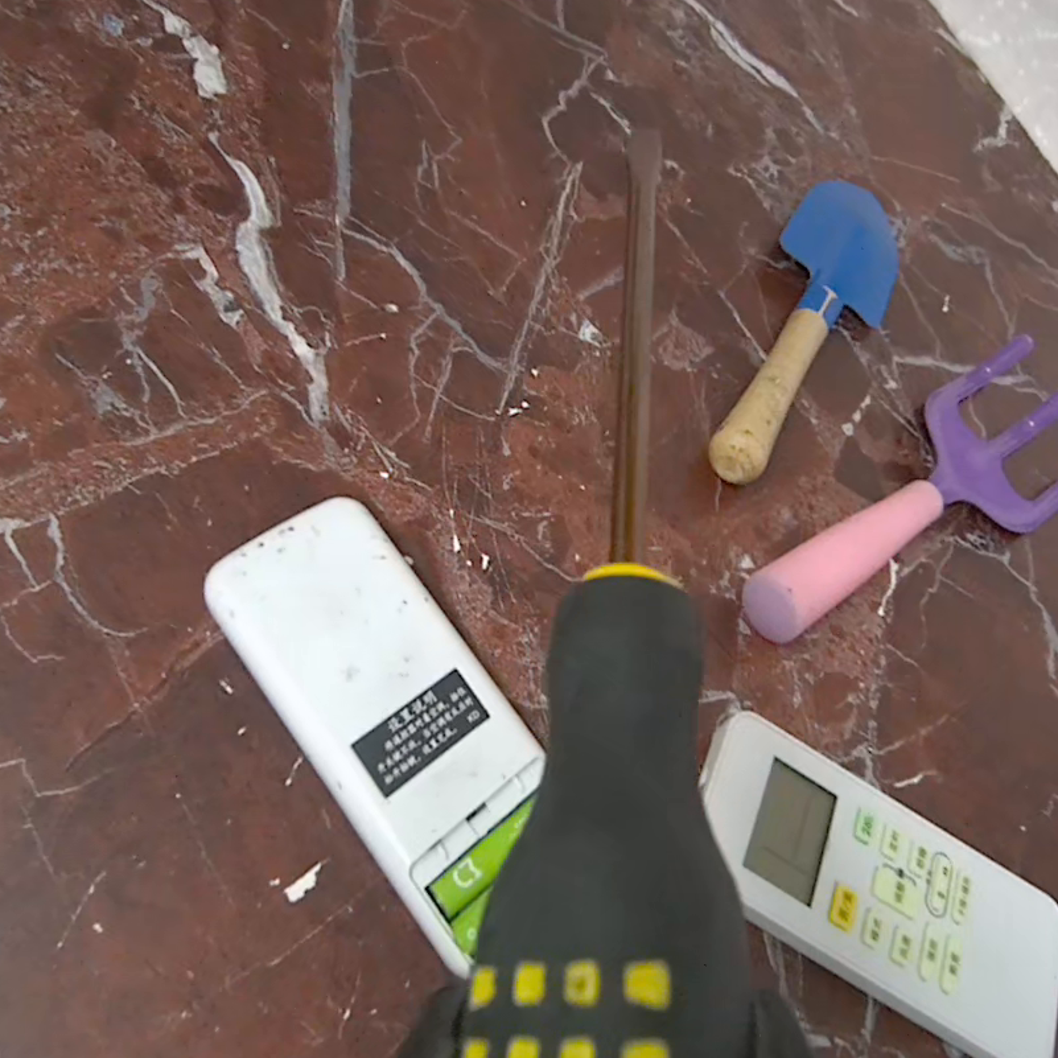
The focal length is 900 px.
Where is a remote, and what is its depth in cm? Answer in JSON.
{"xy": [867, 888], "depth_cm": 27.9}
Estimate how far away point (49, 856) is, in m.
0.228
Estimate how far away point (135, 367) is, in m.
0.294
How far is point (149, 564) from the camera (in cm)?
26.9
